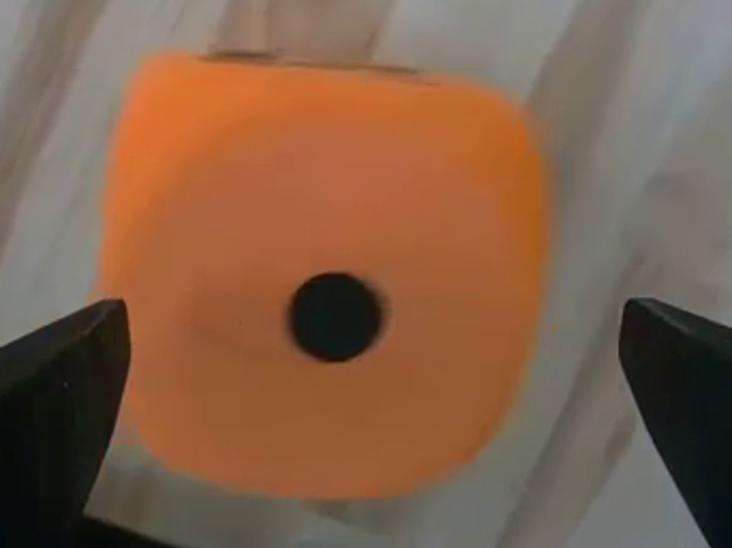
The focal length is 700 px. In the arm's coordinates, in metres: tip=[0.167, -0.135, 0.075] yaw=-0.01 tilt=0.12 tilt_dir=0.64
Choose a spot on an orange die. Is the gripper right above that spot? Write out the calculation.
Orange die: pixel (322, 260)
Going straight down, the gripper lands at: (369, 297)
Error right in the picture: about -0.008 m
Error up in the picture: about 0.007 m
Picture right, in the arm's axes = (cos(yaw), sin(yaw)) = (cos(-0.01), sin(-0.01)) = (1.000, -0.010)
Picture up, in the arm's axes = (-sin(yaw), cos(yaw)) = (0.010, 1.000)
Move = error right * picture right + error up * picture up = -0.008 * (1.000, -0.010) + 0.007 * (0.010, 1.000) = (-0.008, 0.007) m
New position = tip + move = (0.167, -0.135) + (-0.008, 0.007) = (0.159, -0.128) m
Distance to move = sqrt((-0.008)^2 + 0.007^2) = 0.011 m
Lined up (within 0.02 m)? 0.011 < 0.02, so yes
